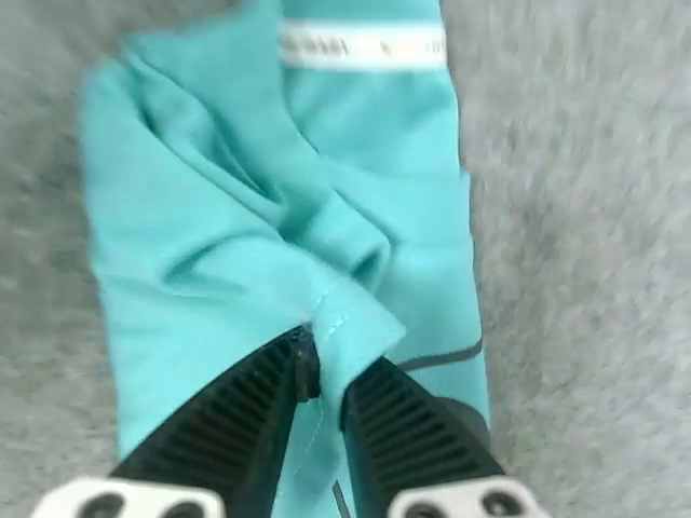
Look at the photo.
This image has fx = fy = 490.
**How wide should I open the fingers to get around the small white tag located at (310, 43)? Tell me briefly.**
The small white tag located at (310, 43) measures 1.1 cm across.

**longest dimension the small white tag located at (310, 43)
Tell me briefly.**
At full length, the small white tag located at (310, 43) measures close to 4.7 cm.

